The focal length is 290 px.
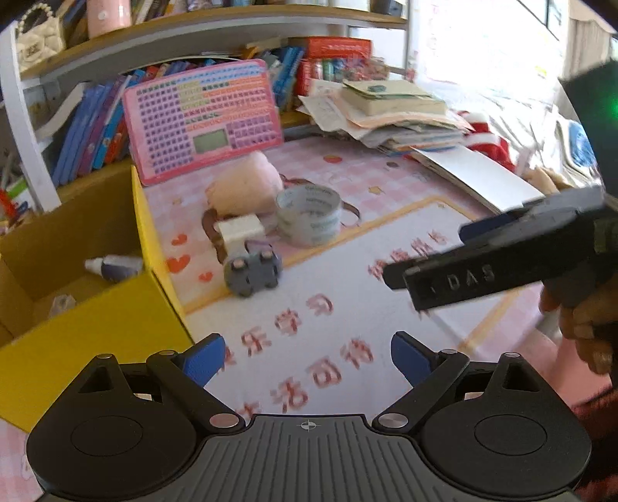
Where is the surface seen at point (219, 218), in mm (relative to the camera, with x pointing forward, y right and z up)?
(400, -131, 69)

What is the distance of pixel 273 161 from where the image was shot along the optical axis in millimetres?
537

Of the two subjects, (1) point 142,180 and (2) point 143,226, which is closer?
(2) point 143,226

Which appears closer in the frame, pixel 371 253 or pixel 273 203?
pixel 371 253

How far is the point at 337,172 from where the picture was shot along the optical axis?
19.71 inches

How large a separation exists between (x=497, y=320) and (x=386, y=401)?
162 mm

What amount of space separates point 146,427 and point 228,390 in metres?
0.19

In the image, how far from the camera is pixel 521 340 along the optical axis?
24.7 centimetres

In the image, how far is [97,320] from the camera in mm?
151

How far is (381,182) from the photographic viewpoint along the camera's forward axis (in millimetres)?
474

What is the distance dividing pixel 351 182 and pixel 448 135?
0.31 m

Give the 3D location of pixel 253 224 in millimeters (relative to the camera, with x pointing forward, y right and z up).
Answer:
(344, -68, 50)

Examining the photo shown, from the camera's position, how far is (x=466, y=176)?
473 mm

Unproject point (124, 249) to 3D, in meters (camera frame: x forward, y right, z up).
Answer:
(0.336, -0.253, 0.023)

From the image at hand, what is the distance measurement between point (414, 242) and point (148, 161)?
49.7cm

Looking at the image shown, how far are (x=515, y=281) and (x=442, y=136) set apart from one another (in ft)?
1.98

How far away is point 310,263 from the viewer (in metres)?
0.33

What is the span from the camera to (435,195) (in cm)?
44.8

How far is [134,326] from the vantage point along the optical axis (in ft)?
0.57

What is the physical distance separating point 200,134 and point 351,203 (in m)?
0.34

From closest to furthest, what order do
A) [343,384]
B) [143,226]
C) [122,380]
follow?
1. [122,380]
2. [143,226]
3. [343,384]

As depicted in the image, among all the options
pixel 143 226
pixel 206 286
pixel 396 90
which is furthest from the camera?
pixel 396 90

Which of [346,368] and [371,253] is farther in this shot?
[371,253]
